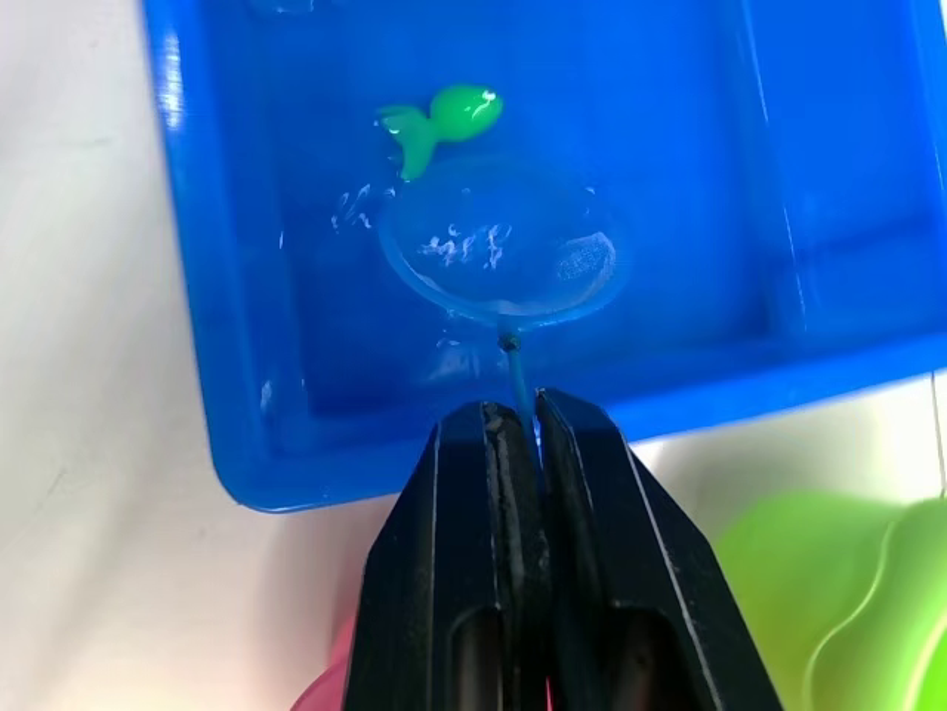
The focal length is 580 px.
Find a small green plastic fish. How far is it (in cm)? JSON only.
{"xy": [465, 110], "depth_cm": 18.1}
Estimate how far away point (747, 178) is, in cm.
21.7
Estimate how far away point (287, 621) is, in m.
0.194
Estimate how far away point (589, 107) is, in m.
0.203
